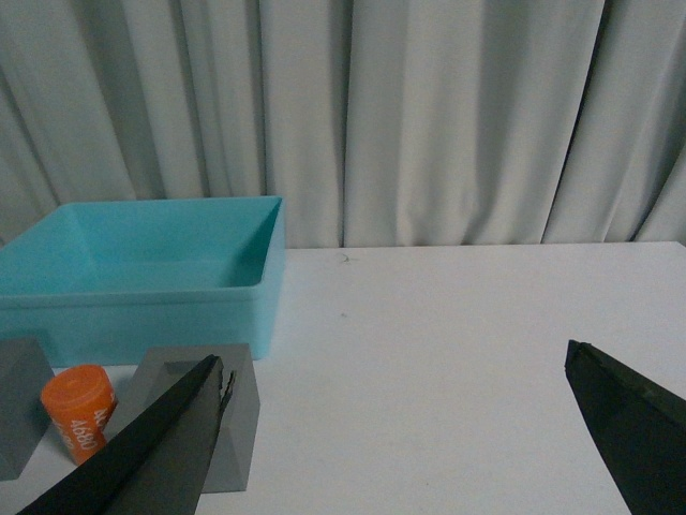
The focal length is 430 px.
gripper too close to the orange cylinder. which way should it move sideways, left or right? Right.
In the photo, does the rectangular-recess cube near 25,369 need to be moved right or left to come in line with the stationary gripper? Right.
In which vertical direction within the image would the gripper move toward the rectangular-recess cube near 25,369? Down.
